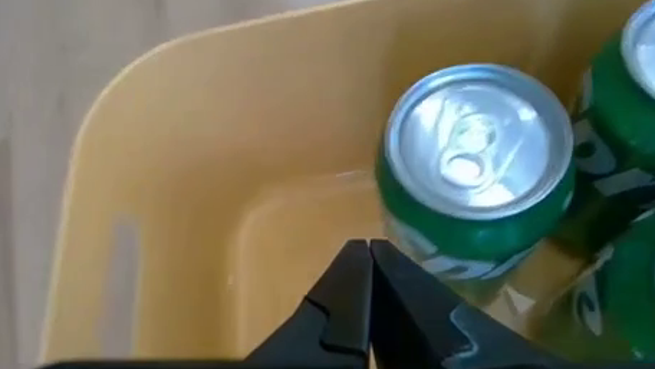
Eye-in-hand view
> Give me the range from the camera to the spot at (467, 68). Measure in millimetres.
approximately 152 millimetres
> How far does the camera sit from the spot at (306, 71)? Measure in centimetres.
approximately 20.3 centimetres
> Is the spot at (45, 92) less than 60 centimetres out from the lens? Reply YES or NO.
YES
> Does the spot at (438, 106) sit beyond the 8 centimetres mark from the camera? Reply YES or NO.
YES
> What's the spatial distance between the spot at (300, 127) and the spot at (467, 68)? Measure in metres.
approximately 0.101 metres
